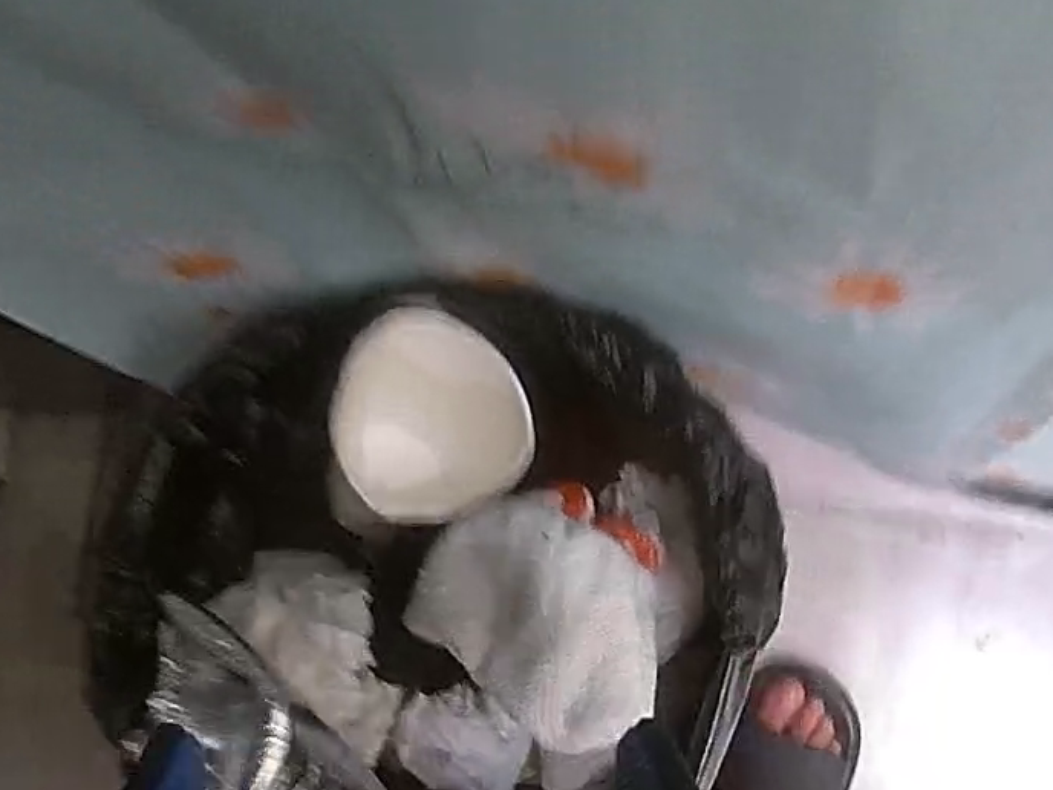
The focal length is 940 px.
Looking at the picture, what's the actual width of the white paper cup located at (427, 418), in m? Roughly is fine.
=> approx. 0.07 metres
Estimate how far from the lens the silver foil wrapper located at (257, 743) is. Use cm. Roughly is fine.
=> approx. 29 centimetres
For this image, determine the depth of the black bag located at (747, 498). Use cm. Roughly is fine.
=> approx. 27 centimetres
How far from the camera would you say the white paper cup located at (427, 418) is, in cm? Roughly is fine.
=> approx. 33 centimetres
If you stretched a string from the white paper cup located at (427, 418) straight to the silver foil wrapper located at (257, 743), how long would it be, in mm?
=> approx. 126 millimetres
